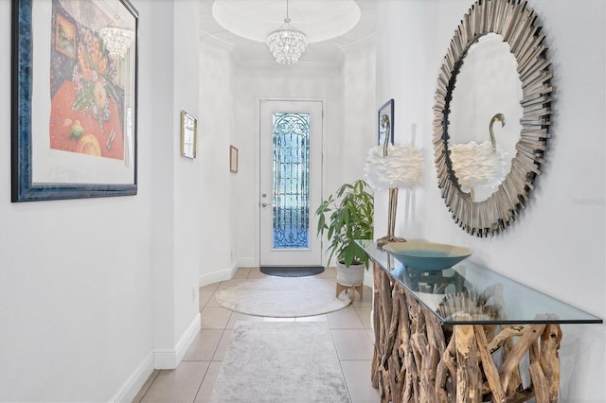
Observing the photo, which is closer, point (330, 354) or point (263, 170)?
point (330, 354)

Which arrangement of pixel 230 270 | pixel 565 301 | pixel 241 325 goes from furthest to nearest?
pixel 230 270 > pixel 241 325 > pixel 565 301

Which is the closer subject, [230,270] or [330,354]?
[330,354]

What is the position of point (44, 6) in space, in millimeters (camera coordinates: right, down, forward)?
(-871, -660, 1218)

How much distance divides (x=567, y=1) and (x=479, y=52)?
0.45 metres

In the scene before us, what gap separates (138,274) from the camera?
6.75 ft

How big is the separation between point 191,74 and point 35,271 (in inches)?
73.9

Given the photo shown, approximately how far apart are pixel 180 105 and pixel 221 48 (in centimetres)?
228

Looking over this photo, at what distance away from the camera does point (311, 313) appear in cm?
333

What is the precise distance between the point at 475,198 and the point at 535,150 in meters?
0.38

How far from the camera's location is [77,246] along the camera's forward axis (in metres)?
1.44

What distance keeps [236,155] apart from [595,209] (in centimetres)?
428

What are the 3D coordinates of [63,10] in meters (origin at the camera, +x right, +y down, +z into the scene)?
(-0.88, -0.70, 1.33)

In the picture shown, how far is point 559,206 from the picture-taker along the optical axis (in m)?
1.06

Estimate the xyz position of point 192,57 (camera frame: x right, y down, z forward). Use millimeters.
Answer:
(-829, -1085, 2711)

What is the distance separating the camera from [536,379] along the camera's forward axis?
101 cm

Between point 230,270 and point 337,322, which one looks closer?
point 337,322

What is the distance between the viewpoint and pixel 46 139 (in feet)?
4.11

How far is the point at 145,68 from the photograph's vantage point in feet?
7.03

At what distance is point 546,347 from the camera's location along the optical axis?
39.8 inches

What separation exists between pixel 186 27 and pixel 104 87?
1.12 m

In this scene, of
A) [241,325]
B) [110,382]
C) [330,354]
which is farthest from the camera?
[241,325]

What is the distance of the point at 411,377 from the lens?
4.94 ft
